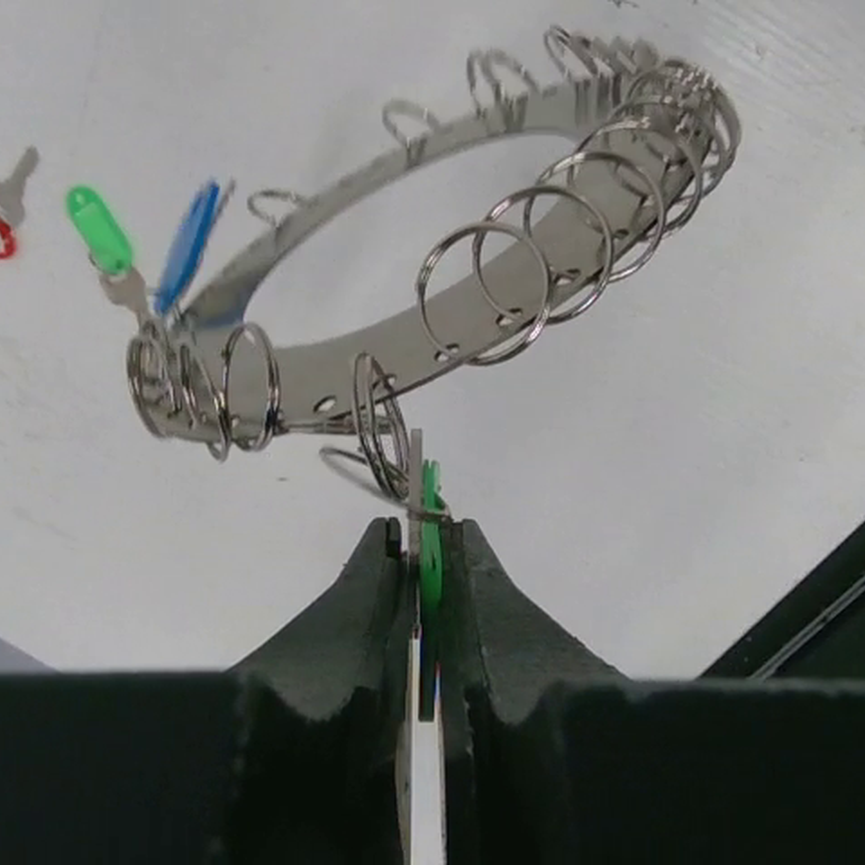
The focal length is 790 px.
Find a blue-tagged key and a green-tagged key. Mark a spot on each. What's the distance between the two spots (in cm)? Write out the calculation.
Blue-tagged key: at (193, 235), depth ≈ 40.6 cm
Green-tagged key: at (98, 226), depth ≈ 41.9 cm
Offset in the image plane ≈ 5.7 cm
Depth offset = 41.9 - 40.6 = 1.3 cm
Total distance = √(offset in the image plane² + depth offset²) = √(5.7² + 1.3²) = 5.8 cm
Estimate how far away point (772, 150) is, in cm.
32.4
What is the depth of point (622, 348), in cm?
38.0
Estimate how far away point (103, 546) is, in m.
0.545
